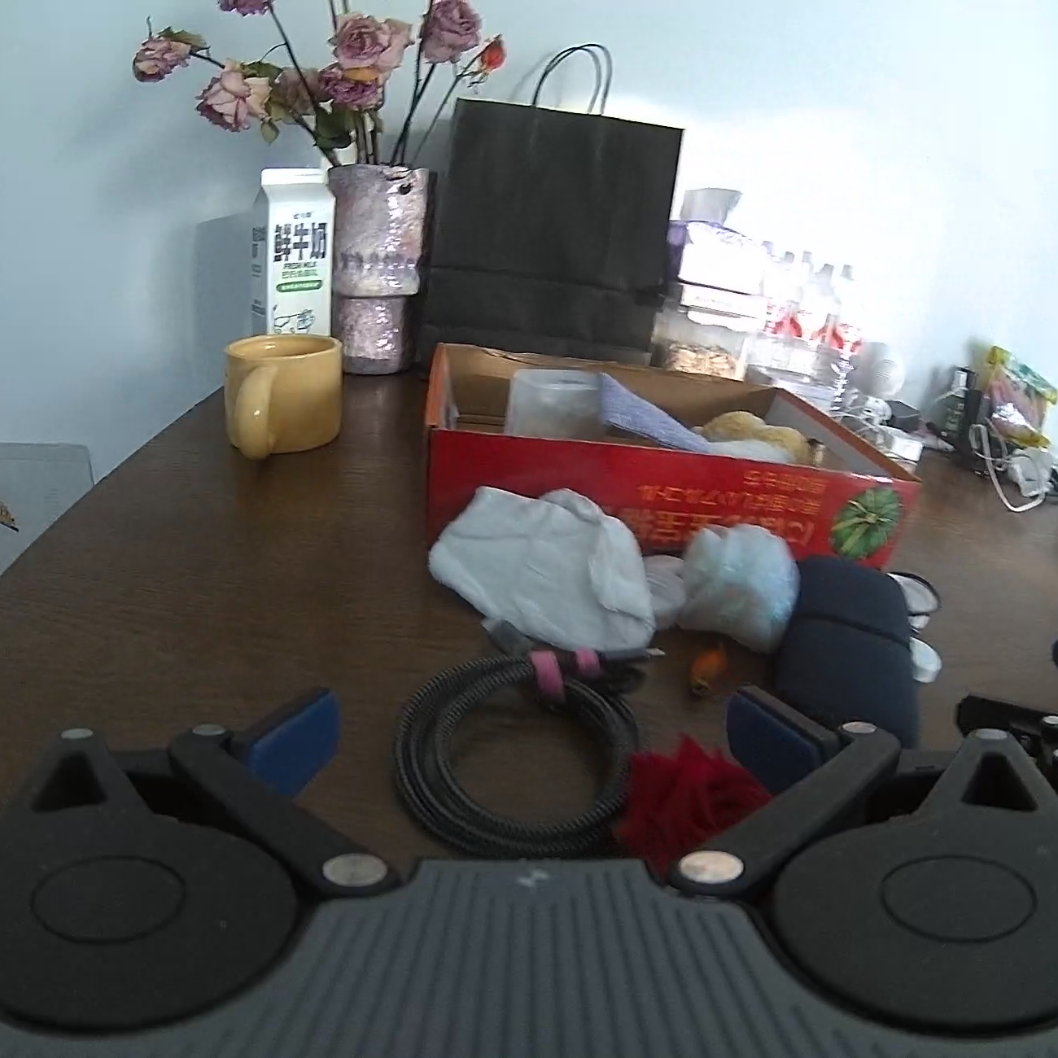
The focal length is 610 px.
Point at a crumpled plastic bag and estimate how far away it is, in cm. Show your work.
Pixel: (739, 587)
Edge pixels: (721, 634), (756, 526)
Span in the image = sqrt((756 - 721)^2 + (634 - 526)^2) = 114 px
Real span ≈ 5.5 cm
Distance from the camera = focal length * real span / span in the image = 610 * 5.5 / 114 = 29.4 cm
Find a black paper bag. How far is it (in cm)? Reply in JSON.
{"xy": [552, 243], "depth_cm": 60.2}
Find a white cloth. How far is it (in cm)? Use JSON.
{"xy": [539, 561], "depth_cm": 29.4}
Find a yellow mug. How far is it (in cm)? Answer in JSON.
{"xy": [287, 391], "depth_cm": 41.0}
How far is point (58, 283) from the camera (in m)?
0.644
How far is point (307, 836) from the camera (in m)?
0.064
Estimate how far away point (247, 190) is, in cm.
62.9
